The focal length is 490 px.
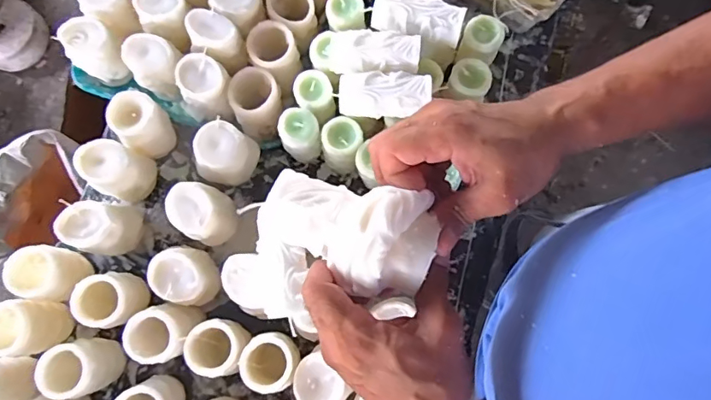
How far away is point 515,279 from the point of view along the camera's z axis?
38.7 centimetres

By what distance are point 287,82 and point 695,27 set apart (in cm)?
46.3

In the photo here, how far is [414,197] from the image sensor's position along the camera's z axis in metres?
0.327

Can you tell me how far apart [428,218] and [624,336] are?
12.8cm

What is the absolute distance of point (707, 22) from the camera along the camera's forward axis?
33.9cm

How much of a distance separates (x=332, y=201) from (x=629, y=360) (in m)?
0.190

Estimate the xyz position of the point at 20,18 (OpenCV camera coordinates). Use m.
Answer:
(-0.997, -0.540, 1.405)

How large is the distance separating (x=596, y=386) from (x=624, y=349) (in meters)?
0.026

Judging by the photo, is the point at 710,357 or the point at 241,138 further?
the point at 241,138

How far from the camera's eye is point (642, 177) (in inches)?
24.12

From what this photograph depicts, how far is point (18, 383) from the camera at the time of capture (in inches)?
22.58

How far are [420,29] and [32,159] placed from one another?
746 mm

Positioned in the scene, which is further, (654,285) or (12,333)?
(12,333)

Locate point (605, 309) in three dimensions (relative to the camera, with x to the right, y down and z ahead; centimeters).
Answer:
(13.6, 6.0, 27.7)

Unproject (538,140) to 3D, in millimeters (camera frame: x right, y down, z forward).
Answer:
(119, -39, 325)

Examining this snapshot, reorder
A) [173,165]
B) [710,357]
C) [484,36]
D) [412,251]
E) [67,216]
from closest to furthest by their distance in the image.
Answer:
1. [710,357]
2. [412,251]
3. [67,216]
4. [484,36]
5. [173,165]

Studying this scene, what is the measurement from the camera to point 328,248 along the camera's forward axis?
33.3 centimetres

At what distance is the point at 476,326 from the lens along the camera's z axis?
2.147 feet

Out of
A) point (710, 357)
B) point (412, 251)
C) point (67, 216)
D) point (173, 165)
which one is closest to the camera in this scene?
point (710, 357)

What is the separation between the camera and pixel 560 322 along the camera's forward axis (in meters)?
0.304

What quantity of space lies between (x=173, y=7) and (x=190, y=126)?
0.536 feet

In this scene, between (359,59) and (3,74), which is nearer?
(359,59)

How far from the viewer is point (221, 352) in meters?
0.594
